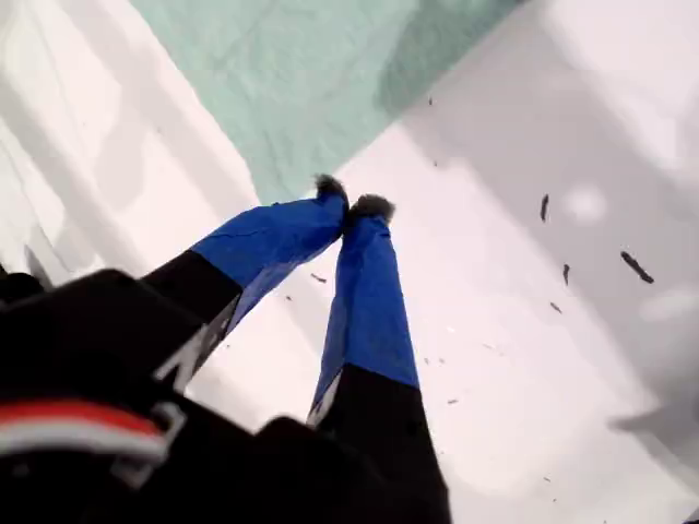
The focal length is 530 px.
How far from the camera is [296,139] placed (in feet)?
0.97

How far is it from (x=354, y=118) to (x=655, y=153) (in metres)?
0.13

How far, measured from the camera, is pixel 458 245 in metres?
0.26

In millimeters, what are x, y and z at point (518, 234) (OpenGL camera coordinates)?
(76, 12, -237)

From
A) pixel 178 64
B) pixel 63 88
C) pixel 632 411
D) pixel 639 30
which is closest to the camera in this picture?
pixel 639 30

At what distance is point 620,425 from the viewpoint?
23.8cm

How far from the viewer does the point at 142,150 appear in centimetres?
39.8

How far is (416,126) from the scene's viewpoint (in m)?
0.25

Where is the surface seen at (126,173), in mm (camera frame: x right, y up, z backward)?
(-172, 70, -422)

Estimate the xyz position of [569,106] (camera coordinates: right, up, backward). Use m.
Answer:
(0.086, 0.060, -0.207)

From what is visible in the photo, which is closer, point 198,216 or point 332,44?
point 332,44

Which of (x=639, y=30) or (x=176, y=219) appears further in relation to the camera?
(x=176, y=219)

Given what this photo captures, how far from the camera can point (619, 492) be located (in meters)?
0.25

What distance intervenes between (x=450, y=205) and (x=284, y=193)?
0.11m

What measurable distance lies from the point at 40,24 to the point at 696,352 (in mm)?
484

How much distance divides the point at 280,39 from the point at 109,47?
169mm

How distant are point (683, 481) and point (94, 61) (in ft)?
1.44

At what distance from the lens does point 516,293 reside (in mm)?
247

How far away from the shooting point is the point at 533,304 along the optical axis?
244 mm

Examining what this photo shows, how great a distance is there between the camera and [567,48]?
0.20 metres

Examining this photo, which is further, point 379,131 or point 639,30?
point 379,131

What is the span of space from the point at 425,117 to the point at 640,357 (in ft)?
0.45

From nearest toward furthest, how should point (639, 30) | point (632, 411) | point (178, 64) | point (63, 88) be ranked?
point (639, 30), point (632, 411), point (178, 64), point (63, 88)
